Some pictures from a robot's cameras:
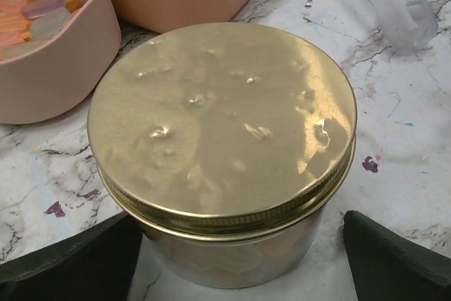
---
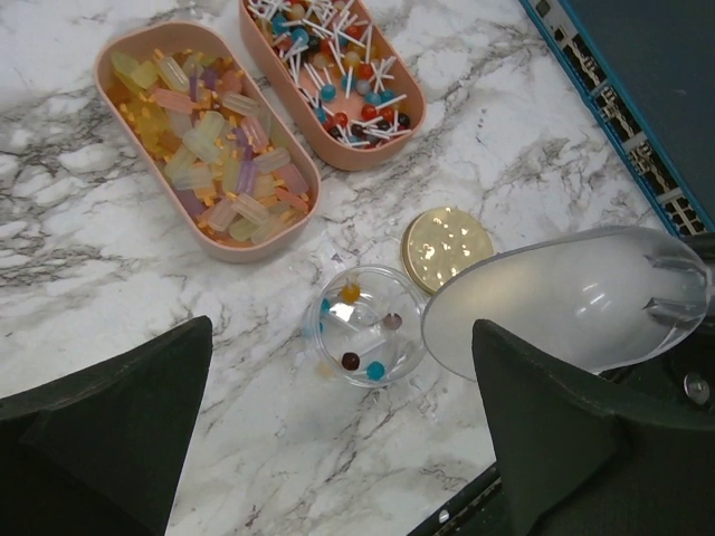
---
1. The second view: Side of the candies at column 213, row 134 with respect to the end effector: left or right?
Horizontally, the candies at column 213, row 134 is offset from the gripper to the left.
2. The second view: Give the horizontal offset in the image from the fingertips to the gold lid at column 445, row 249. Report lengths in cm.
Laterally, the gold lid at column 445, row 249 lies away from the gripper tips by 8.1 centimetres right.
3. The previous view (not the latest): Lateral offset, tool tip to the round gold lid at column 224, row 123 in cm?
The sideways correction needed to align the end effector with the round gold lid at column 224, row 123 is 0.3 centimetres left.
